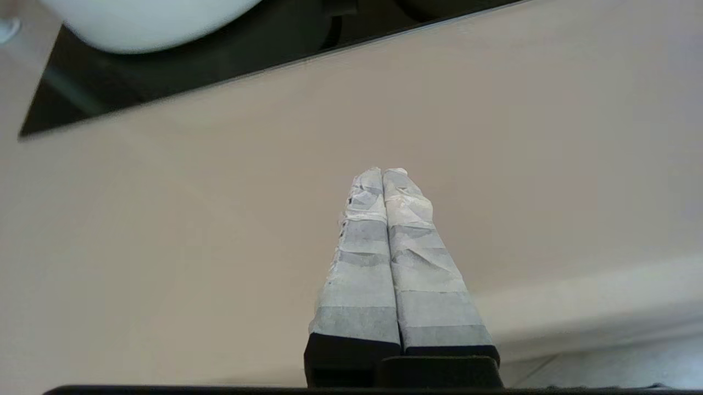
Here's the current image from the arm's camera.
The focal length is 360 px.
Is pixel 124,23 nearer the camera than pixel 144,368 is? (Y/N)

N

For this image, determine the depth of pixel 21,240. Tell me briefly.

Around 0.293 meters.

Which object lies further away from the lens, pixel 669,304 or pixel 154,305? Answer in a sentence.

That's pixel 154,305.

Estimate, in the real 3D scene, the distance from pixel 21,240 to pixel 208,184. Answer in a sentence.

That's roughly 0.169 meters.

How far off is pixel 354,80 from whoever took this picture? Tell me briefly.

0.294 meters, roughly.

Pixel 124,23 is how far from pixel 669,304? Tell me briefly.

Close to 0.456 meters.

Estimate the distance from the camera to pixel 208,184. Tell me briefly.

Somewhere near 0.277 meters.

